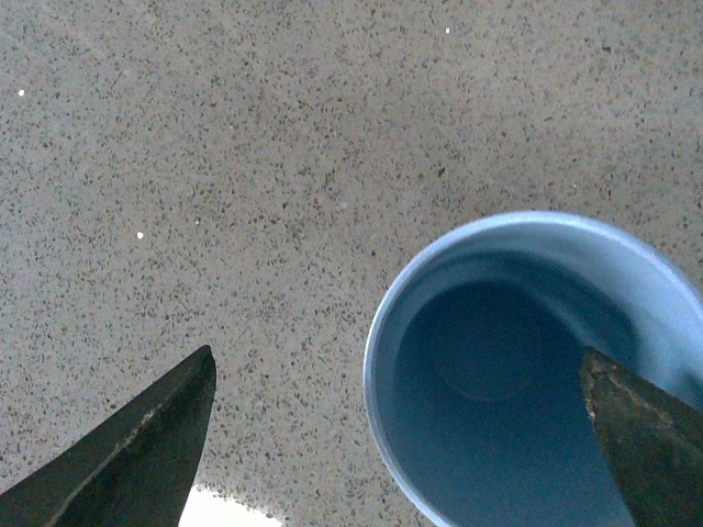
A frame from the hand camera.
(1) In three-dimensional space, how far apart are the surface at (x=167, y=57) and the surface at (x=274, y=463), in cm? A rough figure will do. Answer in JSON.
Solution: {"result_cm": 23}
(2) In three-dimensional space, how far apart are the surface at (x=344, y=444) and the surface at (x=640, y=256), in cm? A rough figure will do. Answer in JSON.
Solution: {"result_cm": 15}
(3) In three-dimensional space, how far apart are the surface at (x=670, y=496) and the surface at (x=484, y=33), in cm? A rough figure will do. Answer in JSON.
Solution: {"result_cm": 22}
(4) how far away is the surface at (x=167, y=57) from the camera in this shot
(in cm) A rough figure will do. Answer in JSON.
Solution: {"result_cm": 25}
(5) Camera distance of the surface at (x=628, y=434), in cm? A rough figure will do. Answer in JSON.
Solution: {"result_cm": 8}
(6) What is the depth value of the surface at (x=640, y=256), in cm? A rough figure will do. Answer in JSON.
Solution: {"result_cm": 10}
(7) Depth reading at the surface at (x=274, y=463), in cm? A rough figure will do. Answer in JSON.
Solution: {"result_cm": 21}
